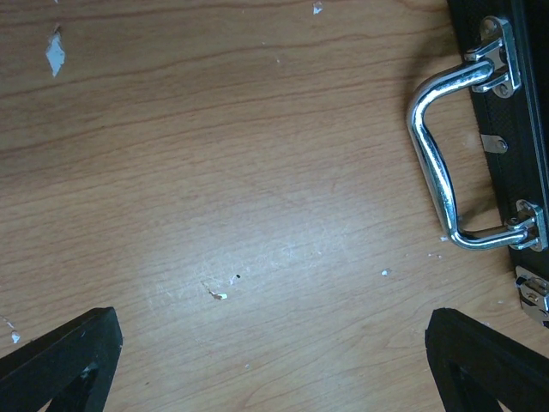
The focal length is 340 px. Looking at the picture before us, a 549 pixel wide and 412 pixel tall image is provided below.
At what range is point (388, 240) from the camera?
187 mm

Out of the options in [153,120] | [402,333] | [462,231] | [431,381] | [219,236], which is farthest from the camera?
[431,381]

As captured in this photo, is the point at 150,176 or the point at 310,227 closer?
the point at 150,176

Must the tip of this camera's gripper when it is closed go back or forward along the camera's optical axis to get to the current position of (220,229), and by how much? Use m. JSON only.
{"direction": "forward", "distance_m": 0.061}

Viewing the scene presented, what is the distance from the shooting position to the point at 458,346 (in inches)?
3.12

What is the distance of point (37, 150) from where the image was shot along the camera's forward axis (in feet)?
0.41

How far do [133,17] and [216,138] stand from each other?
53 mm

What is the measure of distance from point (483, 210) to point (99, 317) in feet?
0.68

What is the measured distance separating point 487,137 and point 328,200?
0.09 m

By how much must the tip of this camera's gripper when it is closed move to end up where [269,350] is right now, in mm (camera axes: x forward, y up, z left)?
(93, -46, 2)

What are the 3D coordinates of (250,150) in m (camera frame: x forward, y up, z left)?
(0.148, 0.025, 0.009)

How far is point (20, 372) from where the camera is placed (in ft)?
0.20

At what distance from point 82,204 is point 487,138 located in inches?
7.91

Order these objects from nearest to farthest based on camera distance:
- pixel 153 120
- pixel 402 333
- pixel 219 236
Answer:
1. pixel 153 120
2. pixel 219 236
3. pixel 402 333

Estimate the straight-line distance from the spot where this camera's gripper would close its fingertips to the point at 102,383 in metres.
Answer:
0.05

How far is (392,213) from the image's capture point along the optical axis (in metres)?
0.18

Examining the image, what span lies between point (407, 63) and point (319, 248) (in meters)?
0.10

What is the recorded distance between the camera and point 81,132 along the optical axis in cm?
12.7

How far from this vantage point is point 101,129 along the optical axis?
0.13m

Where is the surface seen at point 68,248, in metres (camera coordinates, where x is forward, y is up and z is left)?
(0.139, -0.017, 0.085)

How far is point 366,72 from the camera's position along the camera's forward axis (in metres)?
0.15

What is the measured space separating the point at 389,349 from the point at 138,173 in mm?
186

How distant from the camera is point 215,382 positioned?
0.18 metres

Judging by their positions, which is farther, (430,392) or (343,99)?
(430,392)

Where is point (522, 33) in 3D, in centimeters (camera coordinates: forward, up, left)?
(13.3, 7.0, -10.1)

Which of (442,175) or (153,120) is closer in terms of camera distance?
(153,120)

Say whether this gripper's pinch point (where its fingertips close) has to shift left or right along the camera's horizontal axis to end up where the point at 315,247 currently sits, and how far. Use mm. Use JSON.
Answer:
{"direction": "right", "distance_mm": 22}
